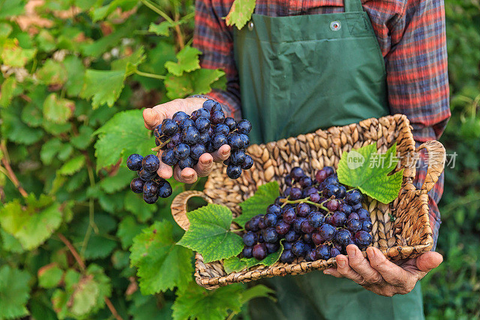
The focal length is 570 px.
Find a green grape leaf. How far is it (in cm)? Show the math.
Location: (160, 260)
Edges: (148, 227), (171, 289)
Span in the image = √((171 − 148)² + (289 − 227)²) = 66 px
Real span ≈ 10.8 cm
Depth = focal length × real span / span in the image = 570 × 10.8 / 66 = 93.3 cm
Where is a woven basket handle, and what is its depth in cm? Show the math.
Location: (433, 163)
Edges: (429, 190), (435, 140)
Span in the image = √((435 − 429)² + (190 − 140)²) = 50 px
Real span ≈ 6.9 cm
Depth = focal length × real span / span in the image = 570 × 6.9 / 50 = 78.7 cm
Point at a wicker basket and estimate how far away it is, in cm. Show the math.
Location: (311, 160)
Edges: (176, 220), (443, 167)
Span in the image = √((443 − 176)² + (220 − 167)²) = 272 px
Real span ≈ 41.3 cm
Depth = focal length × real span / span in the image = 570 × 41.3 / 272 = 86.5 cm
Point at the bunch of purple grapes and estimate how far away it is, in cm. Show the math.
Location: (310, 220)
Edges: (243, 238), (360, 206)
Span in the image = √((360 − 243)² + (238 − 206)²) = 121 px
Real span ≈ 17.9 cm
Depth = focal length × real span / span in the image = 570 × 17.9 / 121 = 84.3 cm
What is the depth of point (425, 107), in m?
0.859
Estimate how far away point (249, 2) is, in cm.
86.6
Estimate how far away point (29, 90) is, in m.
1.175
